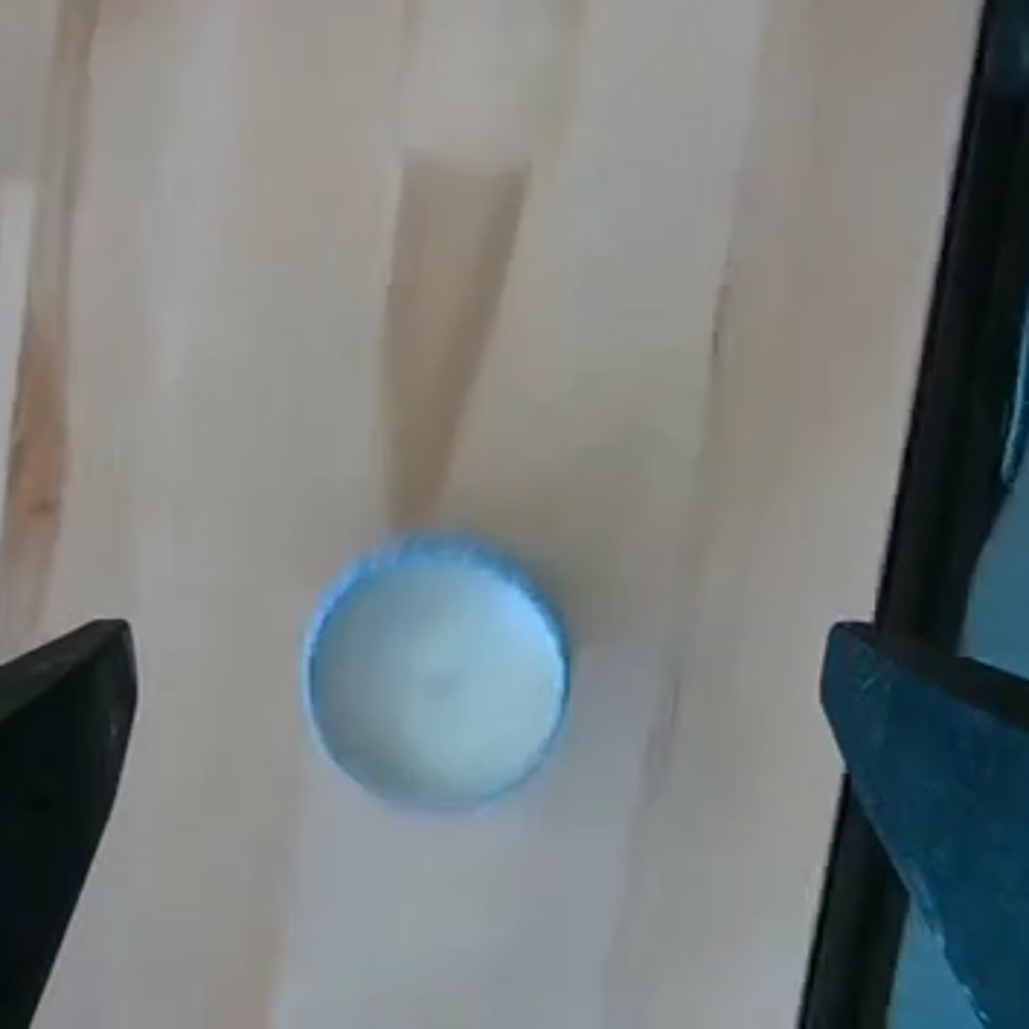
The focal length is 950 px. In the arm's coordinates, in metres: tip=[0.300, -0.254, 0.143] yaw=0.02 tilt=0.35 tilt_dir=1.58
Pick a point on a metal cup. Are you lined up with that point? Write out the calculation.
Metal cup: at (434, 667)
Where the gripper would land: (437, 599)
Offset right in the picture ≈ 0.000 m
Offset up in the picture ≈ -0.016 m
Picture right, in the arm's axes = (cos(yaw), sin(yaw)) = (cos(0.02), sin(0.02)) = (1.000, 0.020)
Picture up, in the arm's axes = (-sin(yaw), cos(yaw)) = (-0.020, 1.000)
Move = offset right * picture right + offset up * picture up = 0.000 * (1.000, 0.020) + (-0.016) * (-0.020, 1.000) = (0.000, -0.016) m
Goal = tip + move = (0.300, -0.254) + (0.000, -0.016) = (0.300, -0.270) m
Length of the move = sqrt(0.000^2 + (-0.016)^2) = 0.016 m
Lined up (within 0.02 m)? 0.016 < 0.02, so yes
